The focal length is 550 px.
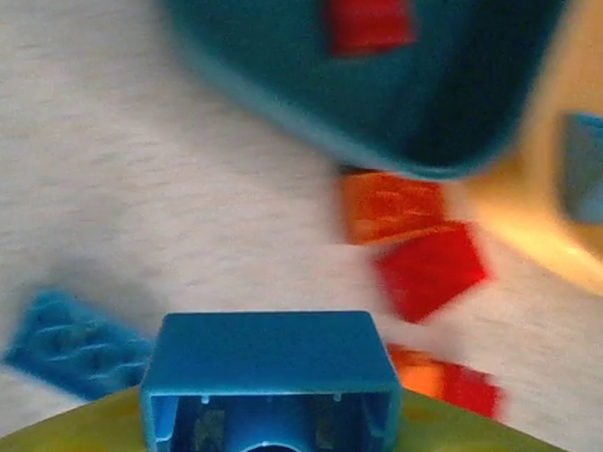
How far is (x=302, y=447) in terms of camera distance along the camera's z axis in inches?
3.06

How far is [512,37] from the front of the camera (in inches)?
9.85

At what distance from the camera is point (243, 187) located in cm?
24.9

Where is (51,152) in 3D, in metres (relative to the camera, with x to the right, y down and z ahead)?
(-0.103, -0.030, 0.219)

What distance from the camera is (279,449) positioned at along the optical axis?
0.09 metres

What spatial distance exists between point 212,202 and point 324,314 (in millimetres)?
164

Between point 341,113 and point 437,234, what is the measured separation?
0.240 ft

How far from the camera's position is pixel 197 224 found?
0.792 feet

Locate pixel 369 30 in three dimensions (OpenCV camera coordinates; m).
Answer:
(0.031, -0.089, 0.250)

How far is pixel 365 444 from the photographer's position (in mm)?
79

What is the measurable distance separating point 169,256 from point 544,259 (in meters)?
0.19

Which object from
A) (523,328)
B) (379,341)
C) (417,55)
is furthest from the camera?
(523,328)

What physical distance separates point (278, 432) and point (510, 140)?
178 mm

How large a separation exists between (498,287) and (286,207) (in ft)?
0.42

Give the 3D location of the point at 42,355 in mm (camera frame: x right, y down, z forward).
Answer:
(-96, 48, 198)

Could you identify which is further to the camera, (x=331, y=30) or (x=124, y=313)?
(x=331, y=30)

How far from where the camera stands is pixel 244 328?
0.08 meters

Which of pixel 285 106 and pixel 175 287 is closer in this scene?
pixel 285 106

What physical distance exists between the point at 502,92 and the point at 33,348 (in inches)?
8.46

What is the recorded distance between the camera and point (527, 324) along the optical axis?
1.017 ft

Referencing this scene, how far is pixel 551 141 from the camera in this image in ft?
1.02

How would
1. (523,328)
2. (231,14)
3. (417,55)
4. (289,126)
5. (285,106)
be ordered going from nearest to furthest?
1. (285,106)
2. (289,126)
3. (231,14)
4. (417,55)
5. (523,328)

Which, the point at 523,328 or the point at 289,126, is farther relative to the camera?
the point at 523,328
